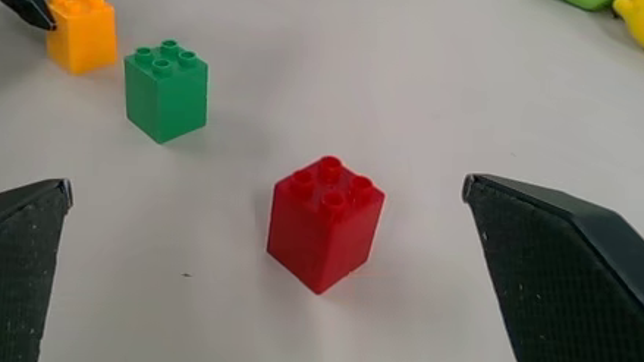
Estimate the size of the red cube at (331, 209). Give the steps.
True size ~ 5.0 cm
Edge pixels: (283, 264), (362, 175)
Size in the image = sqrt((362 - 283)**2 + (264 - 175)**2) = 119 px
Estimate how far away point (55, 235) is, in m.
0.096
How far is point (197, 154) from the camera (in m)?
0.304
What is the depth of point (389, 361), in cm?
21.0
